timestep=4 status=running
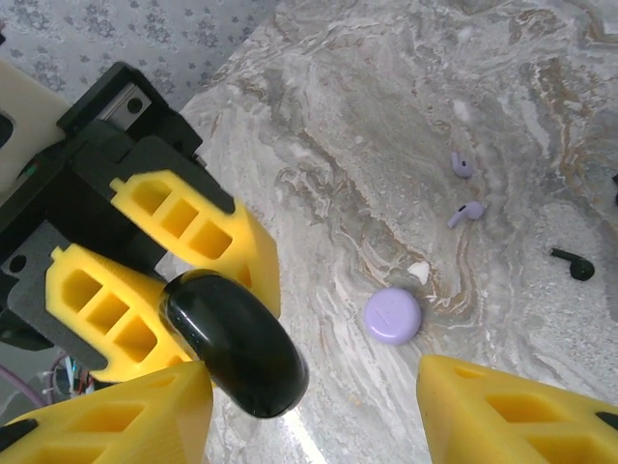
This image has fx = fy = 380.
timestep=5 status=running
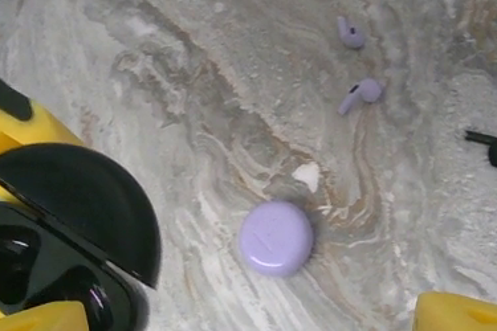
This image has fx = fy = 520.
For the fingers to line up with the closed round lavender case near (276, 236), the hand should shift 20mm right.
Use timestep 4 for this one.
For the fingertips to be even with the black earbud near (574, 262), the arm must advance 174mm.
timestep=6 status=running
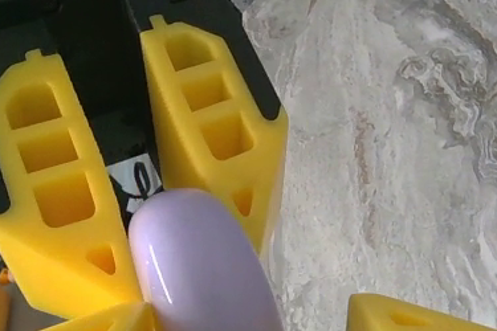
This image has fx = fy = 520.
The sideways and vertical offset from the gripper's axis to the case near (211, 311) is 6mm left and 9mm up.
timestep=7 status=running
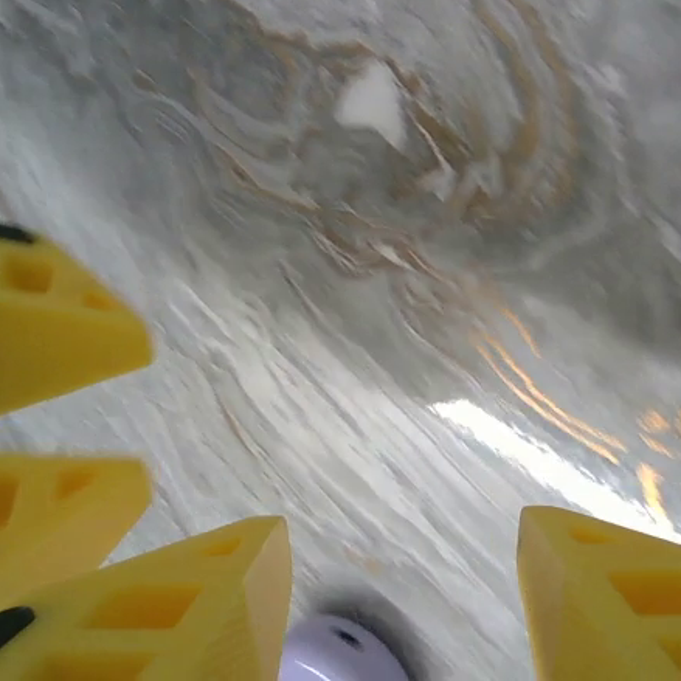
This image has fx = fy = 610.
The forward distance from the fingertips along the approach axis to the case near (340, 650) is 44mm.
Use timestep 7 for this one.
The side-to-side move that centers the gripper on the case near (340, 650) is 17mm left.
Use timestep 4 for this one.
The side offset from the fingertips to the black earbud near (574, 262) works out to 198mm right.
